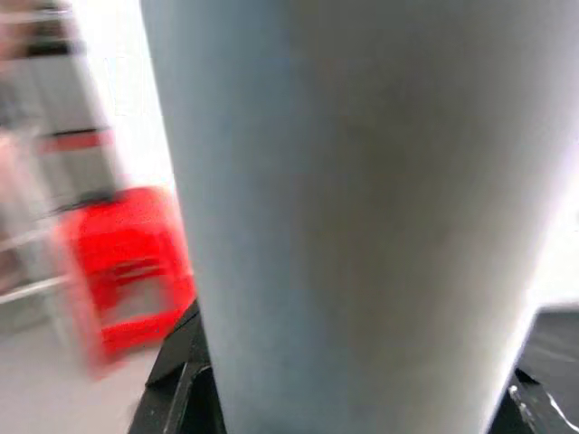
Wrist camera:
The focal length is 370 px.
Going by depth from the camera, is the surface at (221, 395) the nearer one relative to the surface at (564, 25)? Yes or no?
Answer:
No.
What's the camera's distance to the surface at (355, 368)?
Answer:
54 millimetres.
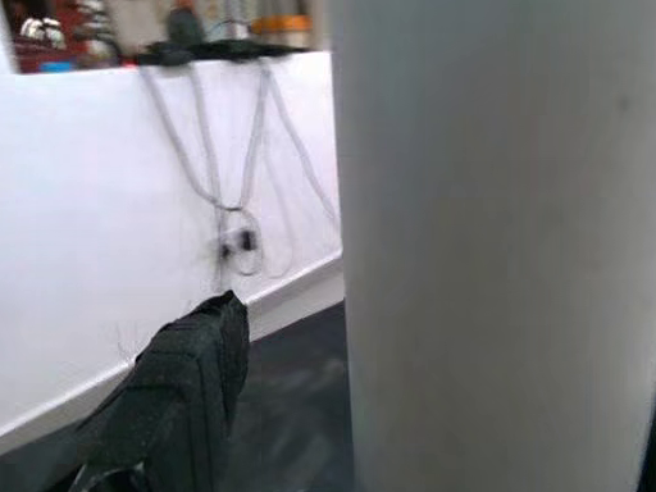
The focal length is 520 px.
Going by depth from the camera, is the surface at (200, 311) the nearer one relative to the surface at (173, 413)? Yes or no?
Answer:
No.
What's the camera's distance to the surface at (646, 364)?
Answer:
55 millimetres.
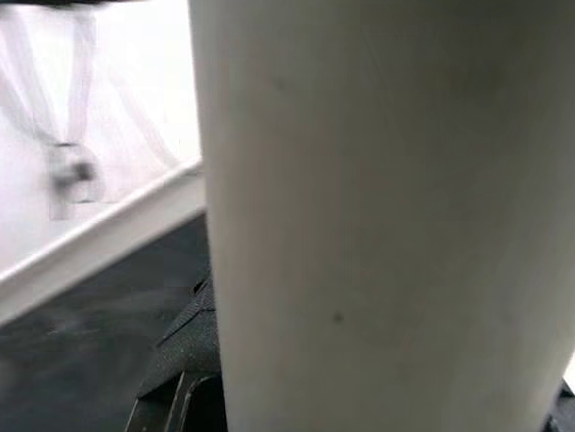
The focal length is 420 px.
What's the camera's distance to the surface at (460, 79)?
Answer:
36 millimetres.
